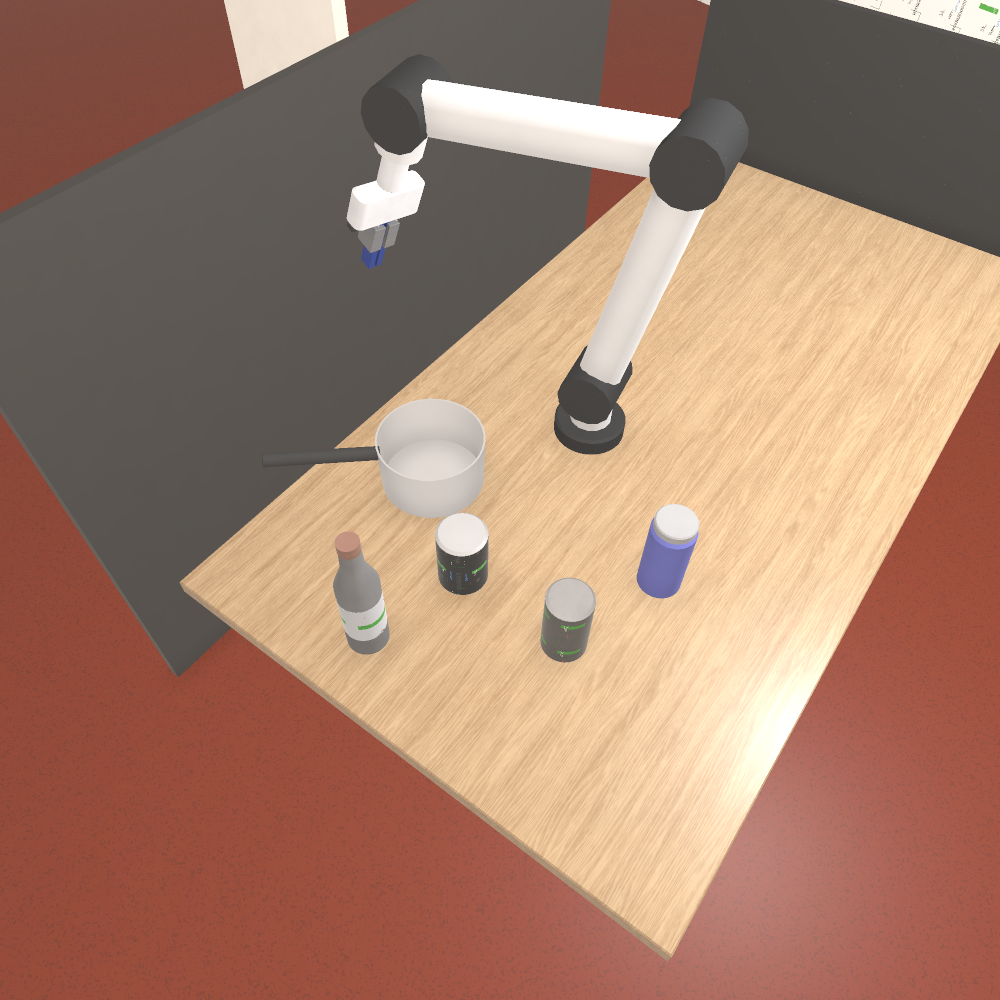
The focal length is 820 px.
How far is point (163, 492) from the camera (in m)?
1.47
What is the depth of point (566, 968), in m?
1.46
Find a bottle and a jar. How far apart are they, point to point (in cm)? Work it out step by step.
Bottle: at (359, 597), depth ≈ 103.0 cm
Jar: at (667, 550), depth ≈ 110.6 cm
Difference in the image plane ≈ 40.5 cm
Depth difference = 110.6 - 103.0 = 7.6 cm
Straight-line distance = √(difference in the image plane² + depth difference²) = √(40.5² + 7.6²) = 41.2 cm
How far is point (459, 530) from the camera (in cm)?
114.0
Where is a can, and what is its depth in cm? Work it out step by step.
Pixel: (567, 619)
Opposite edges: (543, 617), (591, 623)
Apparent size = √((591 - 543)² + (623 - 617)²) = 48 px
Actual size ≈ 6.2 cm
Depth = focal length · actual size / apparent size = 820 · 6.2 / 48 = 105.9 cm
